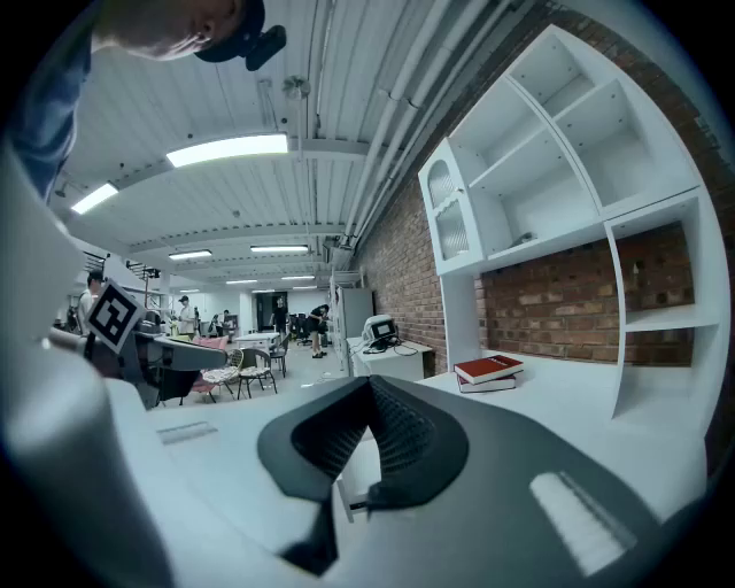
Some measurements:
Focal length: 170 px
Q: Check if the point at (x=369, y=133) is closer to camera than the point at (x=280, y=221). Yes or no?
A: Yes.
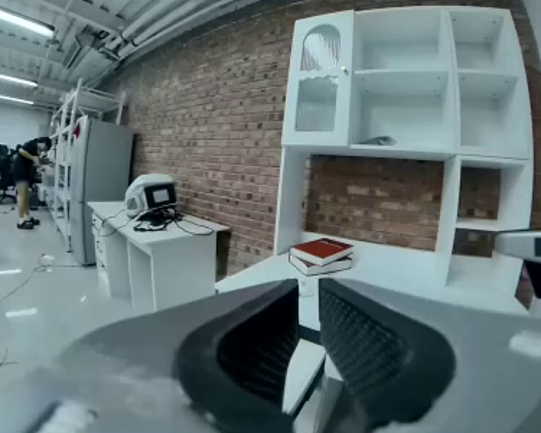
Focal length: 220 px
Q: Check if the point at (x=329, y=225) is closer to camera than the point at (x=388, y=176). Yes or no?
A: No.
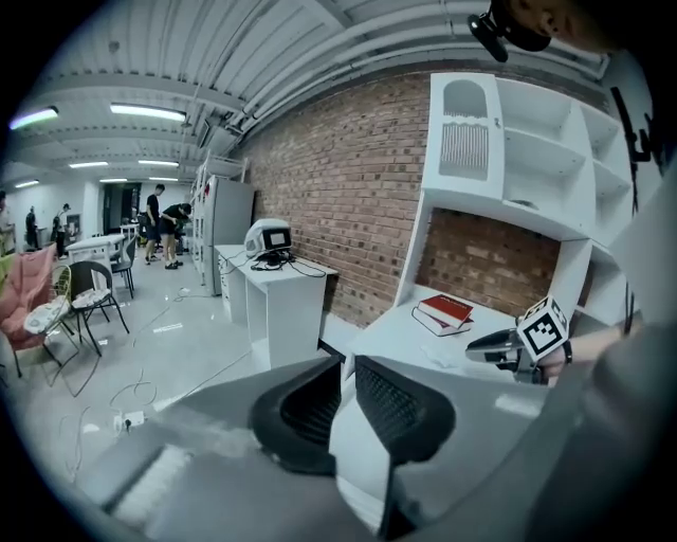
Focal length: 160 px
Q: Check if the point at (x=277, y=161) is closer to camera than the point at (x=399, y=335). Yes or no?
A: No.
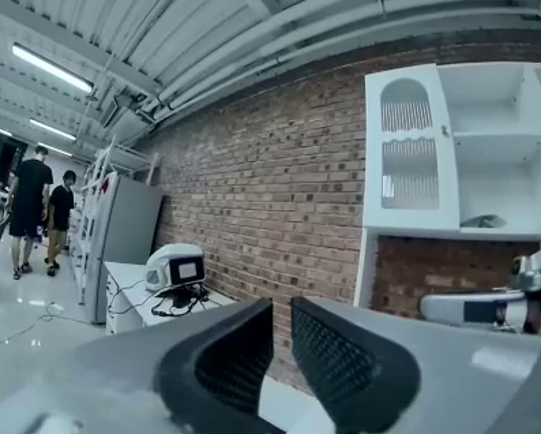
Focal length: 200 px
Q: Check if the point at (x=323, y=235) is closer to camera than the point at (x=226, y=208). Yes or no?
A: Yes.
